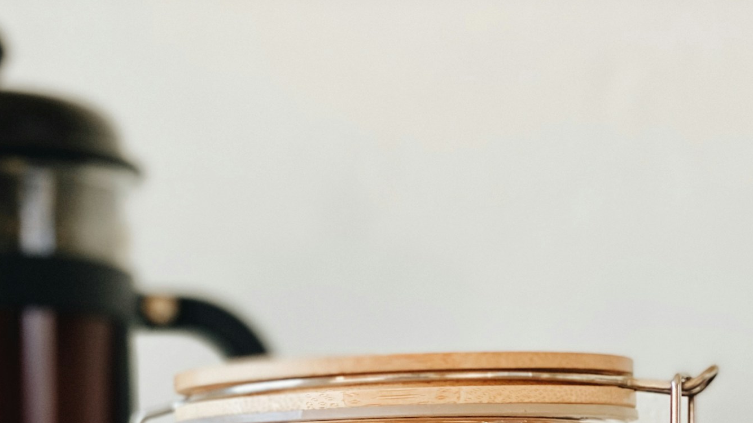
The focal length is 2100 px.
how big is the wooden jar lid at (406, 388) lengthwise
104mm.
Along the viewing direction, how far away is the wooden jar lid at (406, 388)?
473mm.
